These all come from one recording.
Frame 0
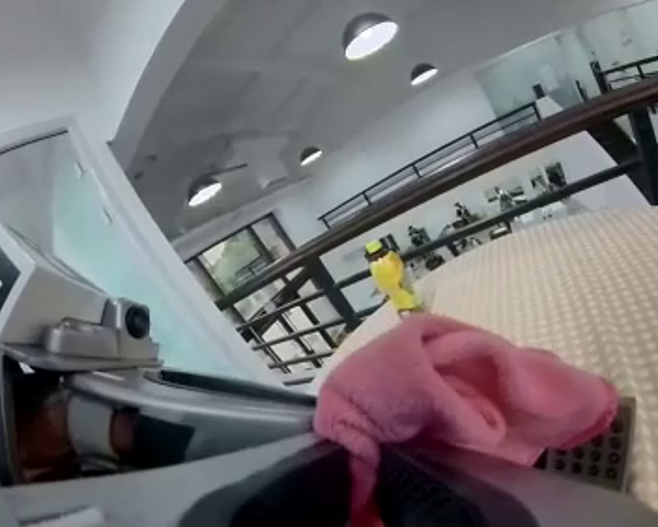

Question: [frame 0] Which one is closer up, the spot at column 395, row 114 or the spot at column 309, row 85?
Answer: That would be the spot at column 309, row 85.

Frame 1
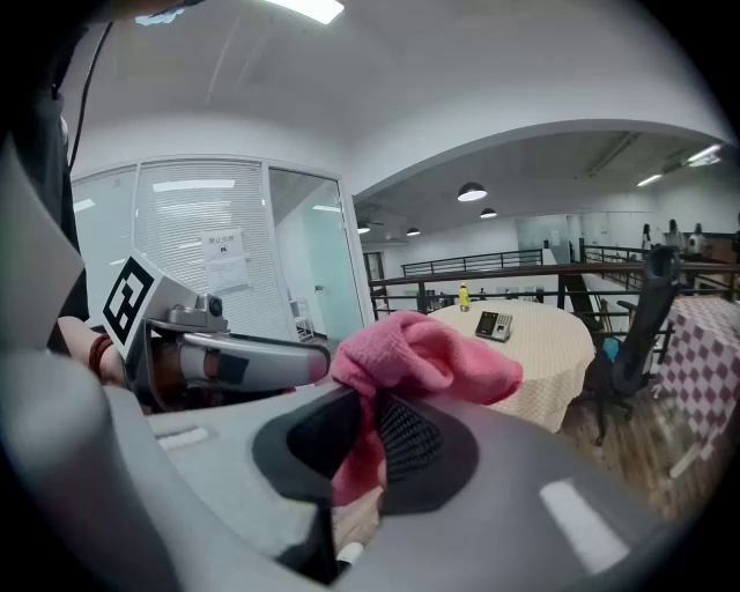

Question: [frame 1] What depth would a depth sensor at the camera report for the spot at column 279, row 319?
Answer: Maybe 5.2 feet.

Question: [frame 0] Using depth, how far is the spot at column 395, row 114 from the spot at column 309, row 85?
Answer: That's roughly 7.0 feet.

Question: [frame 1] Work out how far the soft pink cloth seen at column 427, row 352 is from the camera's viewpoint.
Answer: Its depth is about 0.3 feet.

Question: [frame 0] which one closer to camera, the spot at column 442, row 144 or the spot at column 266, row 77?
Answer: The spot at column 266, row 77 is nearer.

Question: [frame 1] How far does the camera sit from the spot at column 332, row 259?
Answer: Approximately 8.2 feet.

